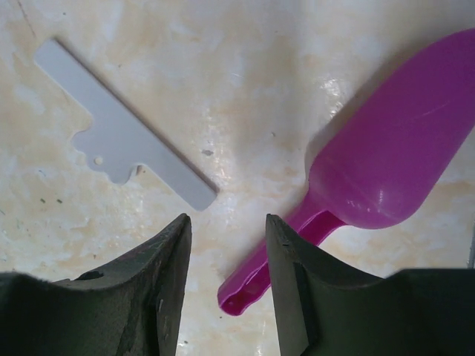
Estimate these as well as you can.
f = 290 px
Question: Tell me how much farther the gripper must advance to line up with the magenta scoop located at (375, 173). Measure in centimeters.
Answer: 1.7 cm.

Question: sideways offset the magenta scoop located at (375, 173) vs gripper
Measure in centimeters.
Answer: Right by 7.4 cm.

